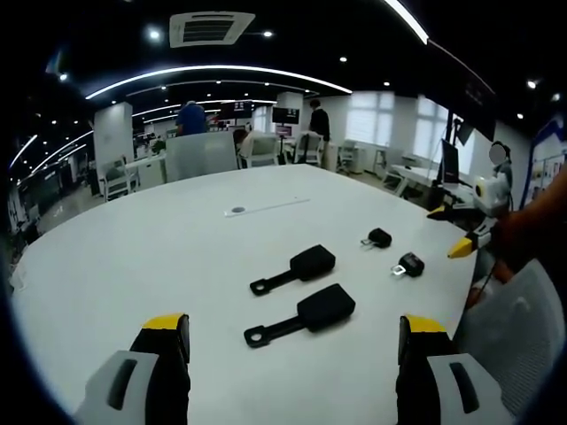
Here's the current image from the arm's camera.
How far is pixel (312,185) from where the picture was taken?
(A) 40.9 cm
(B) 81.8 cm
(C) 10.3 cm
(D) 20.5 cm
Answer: (B)
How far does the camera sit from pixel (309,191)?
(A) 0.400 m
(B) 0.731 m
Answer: (B)
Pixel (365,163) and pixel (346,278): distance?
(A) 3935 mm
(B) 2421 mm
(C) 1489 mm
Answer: (A)
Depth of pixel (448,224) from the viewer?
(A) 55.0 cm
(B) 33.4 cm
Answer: (A)
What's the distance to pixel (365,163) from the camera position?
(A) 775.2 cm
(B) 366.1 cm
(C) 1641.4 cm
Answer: (B)
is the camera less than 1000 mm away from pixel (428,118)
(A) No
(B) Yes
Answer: (A)
